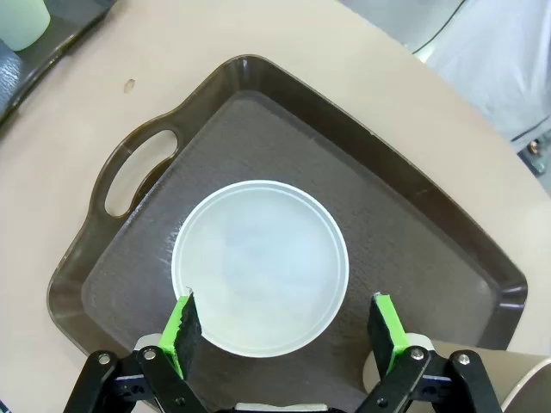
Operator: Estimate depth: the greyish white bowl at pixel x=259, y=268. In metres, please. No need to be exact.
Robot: 0.23 metres.
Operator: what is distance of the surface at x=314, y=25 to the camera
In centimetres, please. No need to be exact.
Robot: 30 centimetres.
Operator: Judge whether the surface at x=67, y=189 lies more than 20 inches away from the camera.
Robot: No.
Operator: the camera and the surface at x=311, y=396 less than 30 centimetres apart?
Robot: Yes.
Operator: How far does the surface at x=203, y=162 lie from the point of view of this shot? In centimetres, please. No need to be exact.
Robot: 26 centimetres.
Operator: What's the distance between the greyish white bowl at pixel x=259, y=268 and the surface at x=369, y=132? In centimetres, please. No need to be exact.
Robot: 15 centimetres.
